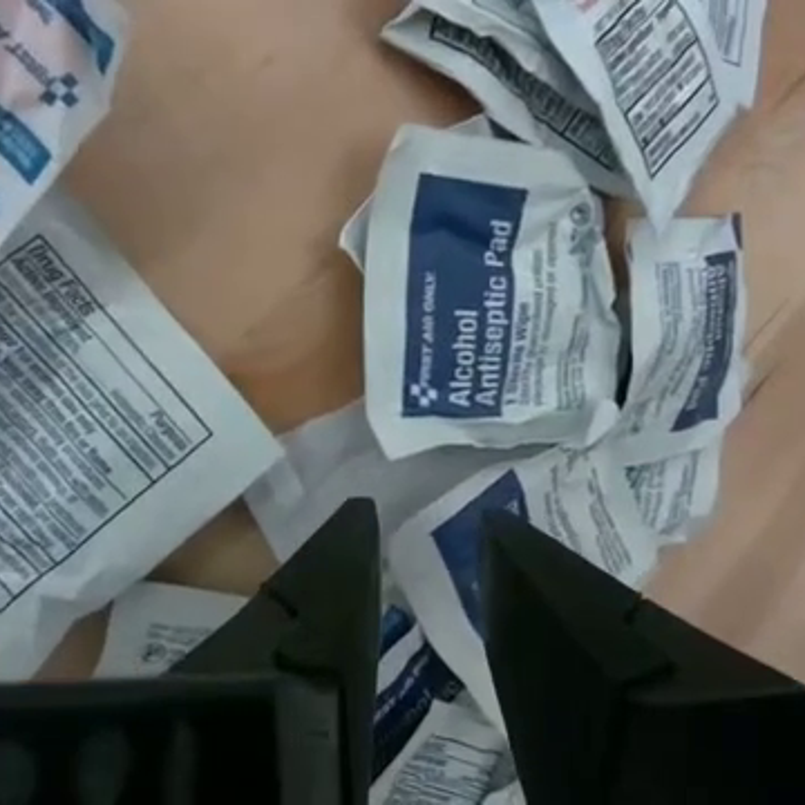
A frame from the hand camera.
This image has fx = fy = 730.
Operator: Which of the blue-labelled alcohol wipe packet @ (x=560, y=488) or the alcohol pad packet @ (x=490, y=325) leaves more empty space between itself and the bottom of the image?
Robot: The alcohol pad packet
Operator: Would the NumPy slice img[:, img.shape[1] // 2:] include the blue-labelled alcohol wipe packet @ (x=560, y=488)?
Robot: Yes
